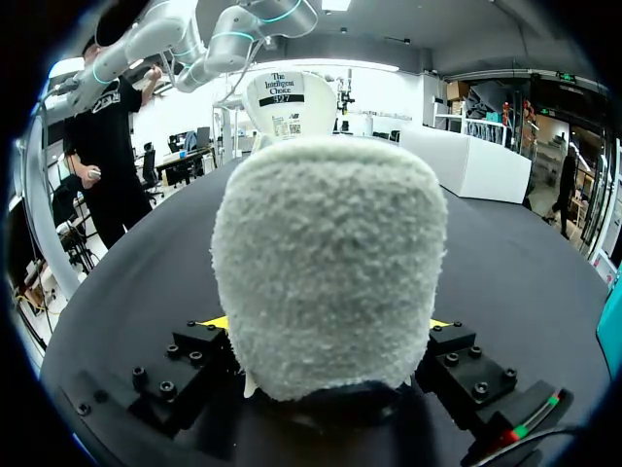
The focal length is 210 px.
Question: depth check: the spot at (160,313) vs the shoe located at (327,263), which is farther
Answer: I think the spot at (160,313).

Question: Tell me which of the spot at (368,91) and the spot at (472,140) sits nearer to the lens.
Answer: It looks like the spot at (472,140) is nearer.

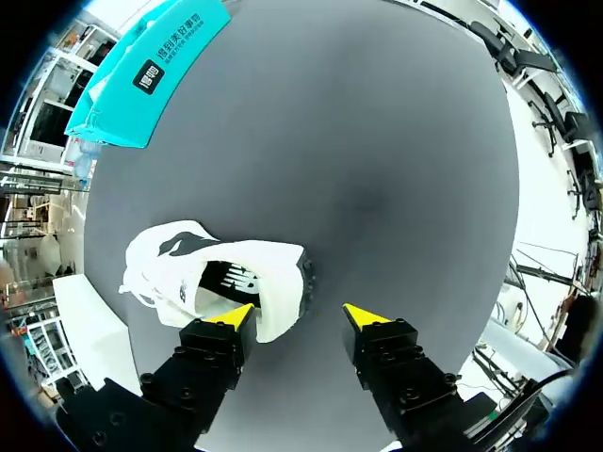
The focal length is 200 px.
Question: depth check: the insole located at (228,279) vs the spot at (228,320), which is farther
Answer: I think the insole located at (228,279).

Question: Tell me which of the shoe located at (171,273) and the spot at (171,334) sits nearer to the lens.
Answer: It looks like the shoe located at (171,273) is nearer.

